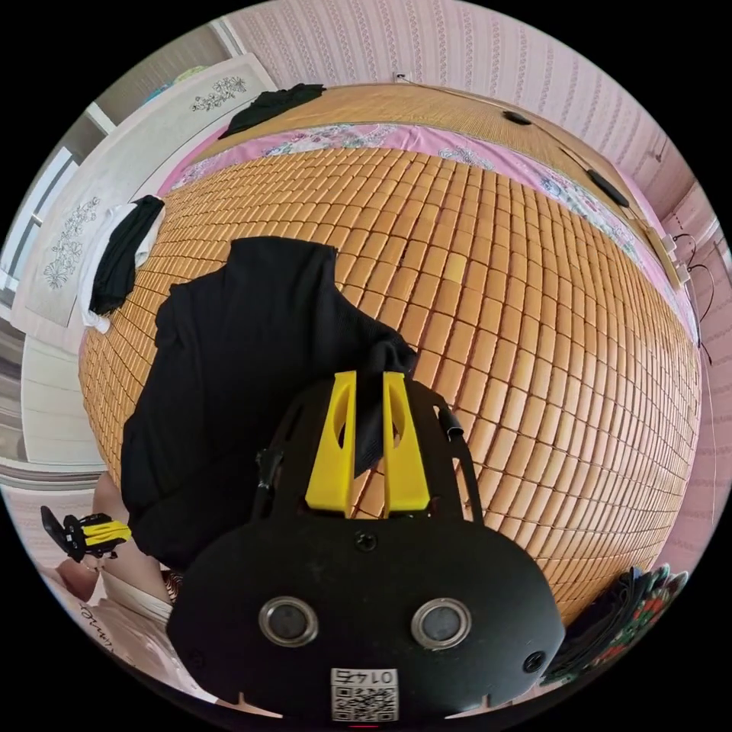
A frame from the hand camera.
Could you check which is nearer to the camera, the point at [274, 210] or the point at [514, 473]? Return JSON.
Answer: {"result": "point at [514, 473]"}
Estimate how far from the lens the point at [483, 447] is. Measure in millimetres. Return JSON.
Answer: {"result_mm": 165}
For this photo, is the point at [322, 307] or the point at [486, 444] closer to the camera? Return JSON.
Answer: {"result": "point at [486, 444]"}
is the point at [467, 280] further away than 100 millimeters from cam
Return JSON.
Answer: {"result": true}
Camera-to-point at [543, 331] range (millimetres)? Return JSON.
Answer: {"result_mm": 172}
